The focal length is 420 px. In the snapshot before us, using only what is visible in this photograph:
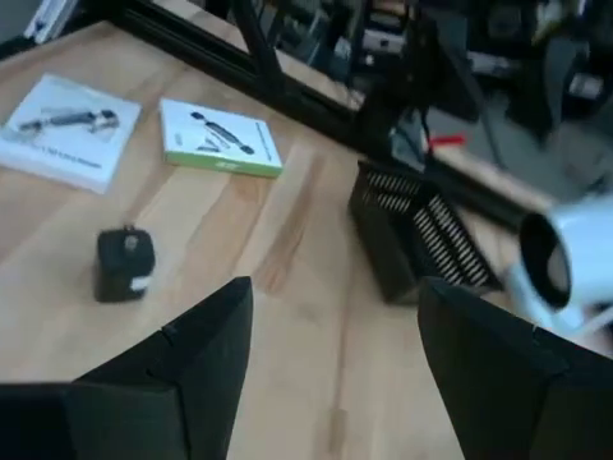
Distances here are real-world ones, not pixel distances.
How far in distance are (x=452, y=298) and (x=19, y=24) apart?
0.515 meters

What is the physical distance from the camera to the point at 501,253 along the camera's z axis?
1.725 ft

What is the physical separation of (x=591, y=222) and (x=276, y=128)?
13.49 inches

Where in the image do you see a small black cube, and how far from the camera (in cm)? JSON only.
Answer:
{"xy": [128, 266], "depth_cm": 24.9}

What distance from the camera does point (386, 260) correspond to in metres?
0.373

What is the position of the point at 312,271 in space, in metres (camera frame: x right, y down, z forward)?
(0.005, 0.036, 0.364)

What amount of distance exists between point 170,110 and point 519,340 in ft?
1.317

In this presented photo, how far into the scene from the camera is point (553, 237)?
42.2 cm

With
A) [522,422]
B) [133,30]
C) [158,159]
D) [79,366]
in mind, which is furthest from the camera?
[133,30]

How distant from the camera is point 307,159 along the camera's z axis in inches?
18.93

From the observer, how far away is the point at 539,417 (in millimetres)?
63

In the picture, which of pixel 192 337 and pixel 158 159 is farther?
pixel 158 159

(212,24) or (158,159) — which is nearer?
(158,159)

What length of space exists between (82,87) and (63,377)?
0.865ft

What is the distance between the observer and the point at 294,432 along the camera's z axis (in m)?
0.261

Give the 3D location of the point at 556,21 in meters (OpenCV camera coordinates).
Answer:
(0.164, -0.137, 0.270)

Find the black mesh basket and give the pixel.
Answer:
[415, 243]

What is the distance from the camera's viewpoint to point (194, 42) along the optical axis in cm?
52.3

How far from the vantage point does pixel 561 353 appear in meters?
0.068
